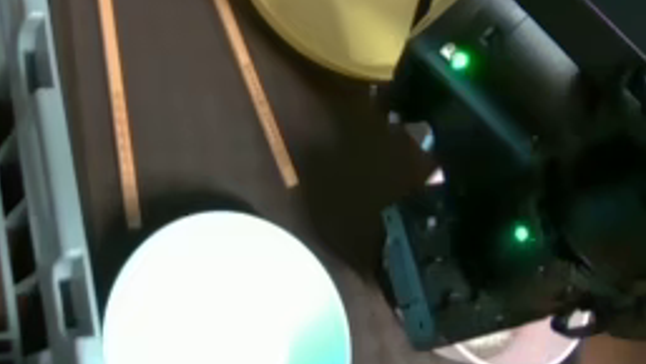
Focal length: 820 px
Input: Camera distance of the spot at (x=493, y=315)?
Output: 345 millimeters.
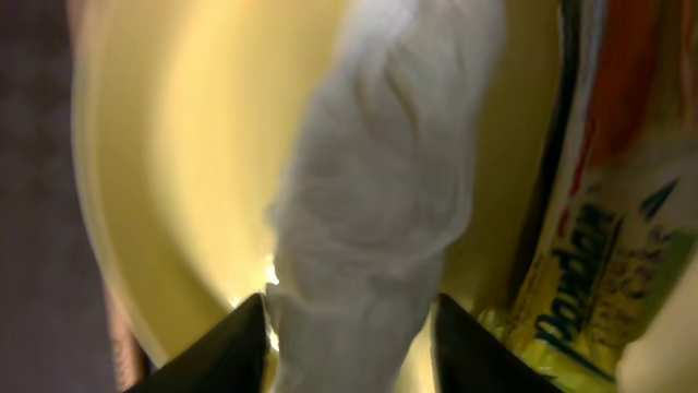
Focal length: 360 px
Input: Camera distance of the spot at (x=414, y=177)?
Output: 92 millimeters.
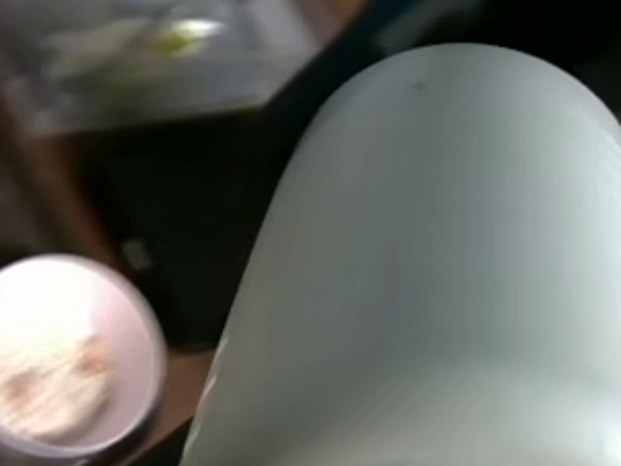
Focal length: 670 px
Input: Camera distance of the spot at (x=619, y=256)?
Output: 78 millimeters.
